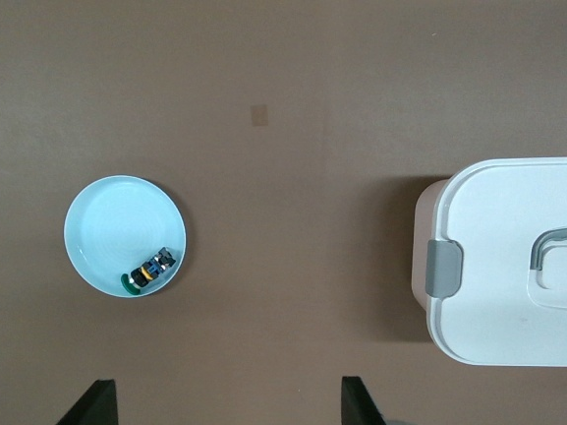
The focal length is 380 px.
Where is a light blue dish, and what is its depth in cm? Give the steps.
Pixel: (122, 218)
Edge pixels: (80, 192), (169, 280)
Apparent size = √((169 - 80)² + (280 - 192)²) = 125 px
True size ≈ 18.7 cm
Depth = focal length × true size / apparent size = 380 × 18.7 / 125 = 56.8 cm
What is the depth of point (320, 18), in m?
0.524
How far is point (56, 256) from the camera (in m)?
0.598
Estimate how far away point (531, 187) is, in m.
0.398
